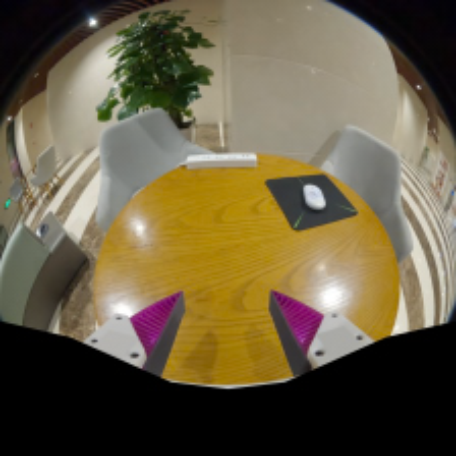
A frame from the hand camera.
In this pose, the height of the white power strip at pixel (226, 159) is 2.8 centimetres.
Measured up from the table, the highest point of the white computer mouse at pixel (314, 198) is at 2.6 centimetres.
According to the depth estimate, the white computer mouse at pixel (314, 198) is 43.3 centimetres from the camera.
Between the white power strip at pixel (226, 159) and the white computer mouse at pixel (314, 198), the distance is 30.1 centimetres.
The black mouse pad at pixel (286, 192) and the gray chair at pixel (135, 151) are 93.8 centimetres apart.
